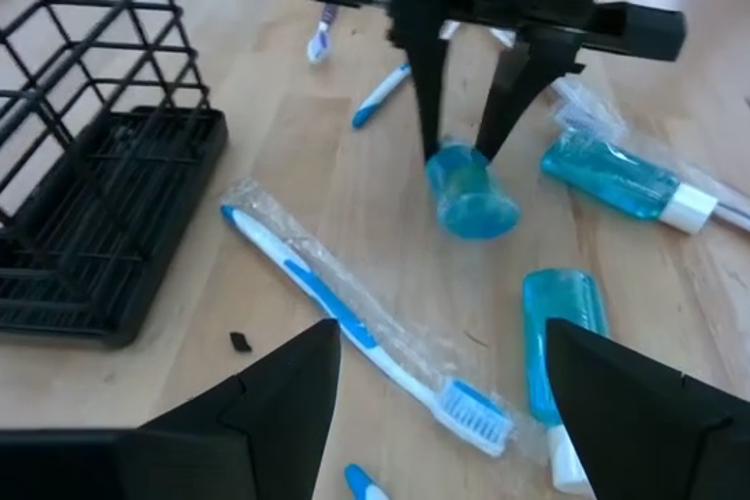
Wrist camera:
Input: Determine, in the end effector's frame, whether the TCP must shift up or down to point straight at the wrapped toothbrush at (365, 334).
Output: Down
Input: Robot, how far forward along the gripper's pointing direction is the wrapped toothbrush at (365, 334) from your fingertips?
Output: 7.7 centimetres
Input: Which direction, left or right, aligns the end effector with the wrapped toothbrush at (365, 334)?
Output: Left
